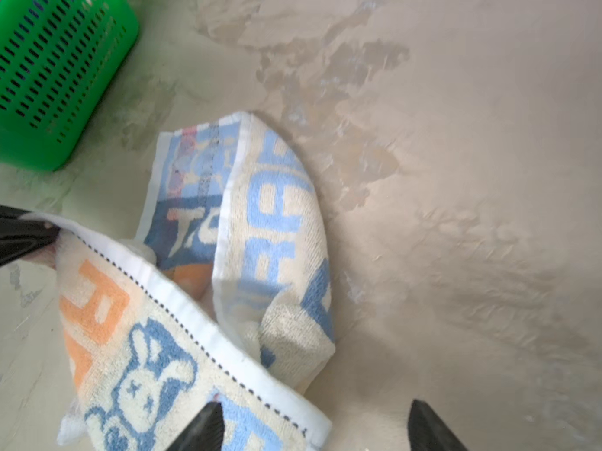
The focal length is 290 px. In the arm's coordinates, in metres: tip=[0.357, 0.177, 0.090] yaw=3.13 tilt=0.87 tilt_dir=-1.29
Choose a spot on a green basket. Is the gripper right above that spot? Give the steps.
Green basket: at (13, 110)
Going straight down, the gripper lands at: (356, 401)
Offset right in the picture ≈ -0.273 m
Offset up in the picture ≈ 0.212 m
Picture right, in the arm's axes = (cos(yaw), sin(yaw)) = (cos(3.13), sin(3.13)) = (-1.000, 0.012)
Picture up, in the arm's axes = (-sin(yaw), cos(yaw)) = (-0.012, -1.000)
Move = offset right × picture right + offset up × picture up = -0.273 × (-1.000, 0.012) + 0.212 × (-0.012, -1.000) = (0.270, -0.215) m
New position = tip + move = (0.357, 0.177) + (0.270, -0.215) = (0.627, -0.038) m
Length of the move = √(0.270² + (-0.215)²) = 0.345 m
Lined up (within 0.02 m)? 0.345 ≥ 0.02, so no
